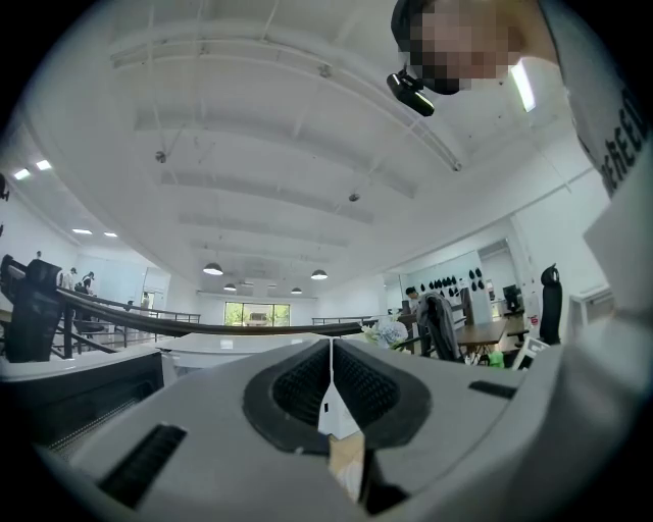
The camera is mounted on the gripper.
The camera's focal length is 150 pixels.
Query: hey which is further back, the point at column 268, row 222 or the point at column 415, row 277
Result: Between the point at column 268, row 222 and the point at column 415, row 277, the object deeper in the scene is the point at column 415, row 277.
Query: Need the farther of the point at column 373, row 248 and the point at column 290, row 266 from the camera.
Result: Measured from the camera, the farther of the point at column 373, row 248 and the point at column 290, row 266 is the point at column 290, row 266.
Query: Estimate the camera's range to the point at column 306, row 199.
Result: The point at column 306, row 199 sits 11.6 feet from the camera.
